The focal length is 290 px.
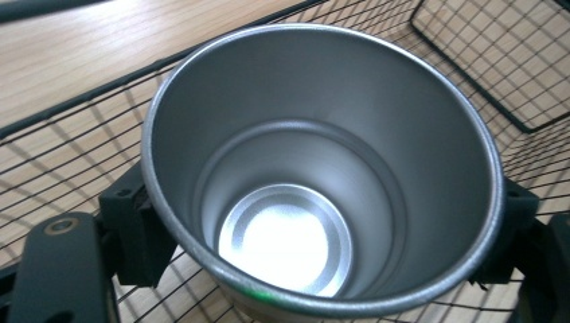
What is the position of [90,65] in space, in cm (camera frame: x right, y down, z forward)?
(-13.3, -6.6, 19.8)

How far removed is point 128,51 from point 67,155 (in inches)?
3.37

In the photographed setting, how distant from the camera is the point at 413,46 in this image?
26.4 centimetres

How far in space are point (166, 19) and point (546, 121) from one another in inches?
13.26

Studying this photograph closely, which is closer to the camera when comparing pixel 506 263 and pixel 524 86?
pixel 506 263

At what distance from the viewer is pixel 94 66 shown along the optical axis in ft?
0.65

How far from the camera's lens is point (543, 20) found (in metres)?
0.33

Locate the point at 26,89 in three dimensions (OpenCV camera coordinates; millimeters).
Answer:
(-163, -46, 183)

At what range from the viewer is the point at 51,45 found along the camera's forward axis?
0.651 feet

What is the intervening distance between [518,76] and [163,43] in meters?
0.32

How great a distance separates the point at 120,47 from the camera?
0.683ft

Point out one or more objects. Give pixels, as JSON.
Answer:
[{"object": "empty cup", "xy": [316, 175]}, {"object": "basket mesh", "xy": [471, 46]}]

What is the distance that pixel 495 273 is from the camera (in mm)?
74

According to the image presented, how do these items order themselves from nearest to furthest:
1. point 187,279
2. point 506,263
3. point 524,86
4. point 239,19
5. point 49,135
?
point 506,263 → point 187,279 → point 49,135 → point 239,19 → point 524,86

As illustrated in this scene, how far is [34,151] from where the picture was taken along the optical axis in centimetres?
16.8

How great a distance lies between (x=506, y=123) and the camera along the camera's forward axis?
247mm

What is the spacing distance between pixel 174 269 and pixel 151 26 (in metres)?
0.18

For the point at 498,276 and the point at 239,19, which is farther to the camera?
the point at 239,19
